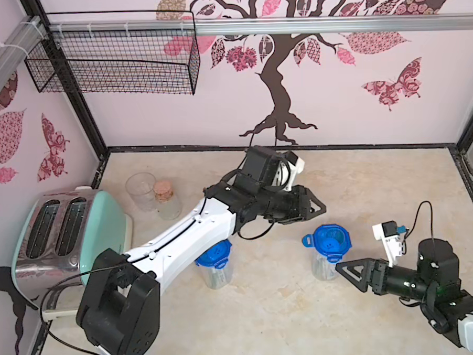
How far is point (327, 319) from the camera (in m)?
0.888
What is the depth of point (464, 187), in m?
1.136
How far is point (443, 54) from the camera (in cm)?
106.3
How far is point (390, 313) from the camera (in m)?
0.892
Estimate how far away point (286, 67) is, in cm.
106.8
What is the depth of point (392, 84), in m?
1.129
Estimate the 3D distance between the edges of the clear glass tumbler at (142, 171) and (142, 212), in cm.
11.7
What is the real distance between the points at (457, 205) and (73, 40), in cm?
112.4
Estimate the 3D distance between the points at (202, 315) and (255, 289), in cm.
14.0
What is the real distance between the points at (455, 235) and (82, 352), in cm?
92.9
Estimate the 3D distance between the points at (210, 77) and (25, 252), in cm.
63.6
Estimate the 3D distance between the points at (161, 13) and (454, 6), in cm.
72.2
